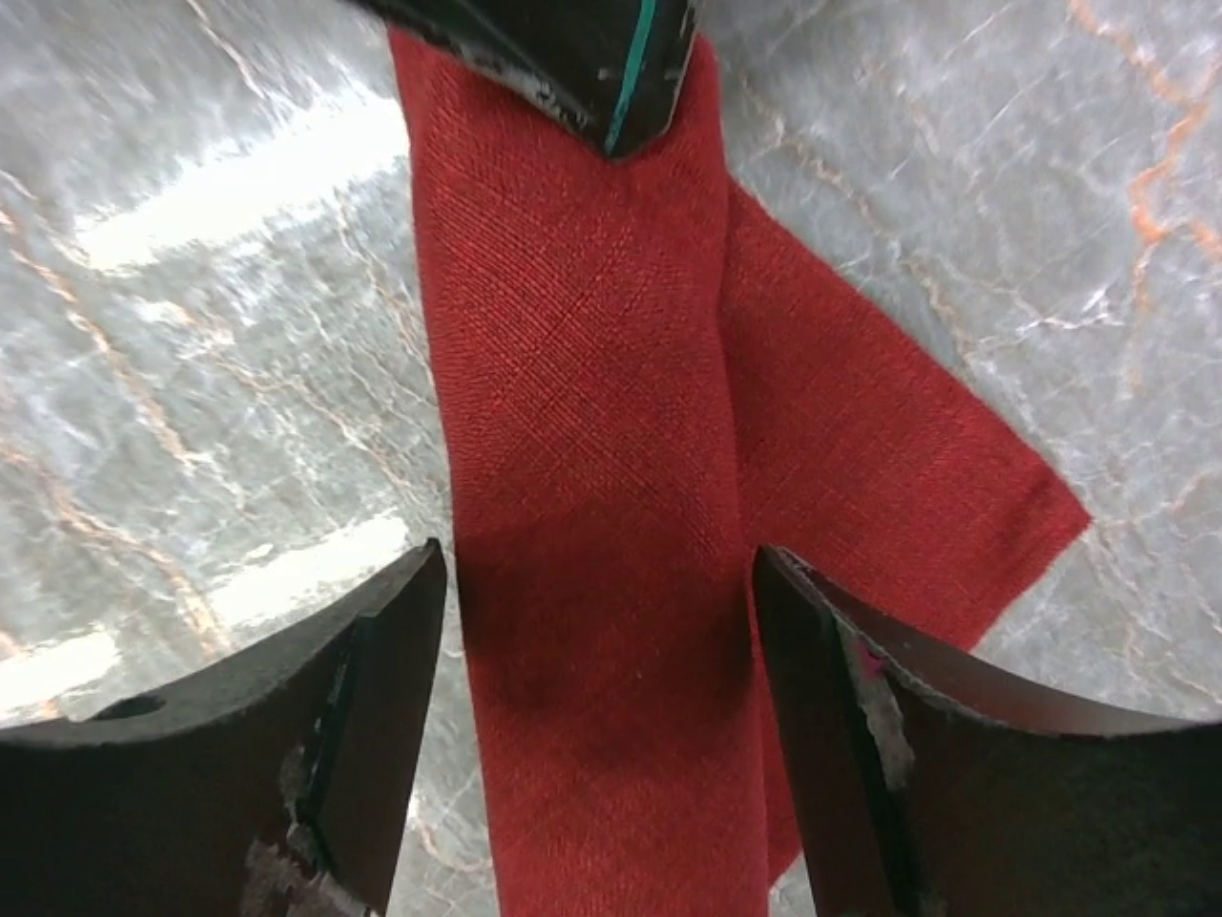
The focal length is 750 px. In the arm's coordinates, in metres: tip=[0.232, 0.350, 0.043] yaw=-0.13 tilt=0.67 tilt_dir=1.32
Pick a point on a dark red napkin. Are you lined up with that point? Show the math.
Dark red napkin: at (673, 396)
Where the gripper would land if lowered vertically: (597, 564)
Offset right in the image ~ 0.014 m
Offset up in the image ~ 0.034 m
Image right, in the arm's axes = (cos(yaw), sin(yaw)) = (cos(-0.13), sin(-0.13)) = (0.992, -0.130)
Image up, in the arm's axes = (-sin(yaw), cos(yaw)) = (0.130, 0.992)
Move = offset right * image right + offset up * image up = 0.014 * (0.992, -0.130) + 0.034 * (0.130, 0.992) = (0.018, 0.032) m
New position = tip + move = (0.232, 0.350) + (0.018, 0.032) = (0.250, 0.382) m
Distance to move = sqrt(0.018**2 + 0.032**2) = 0.037 m
Lined up (within 0.02 m)? 0.037 >= 0.02, so no
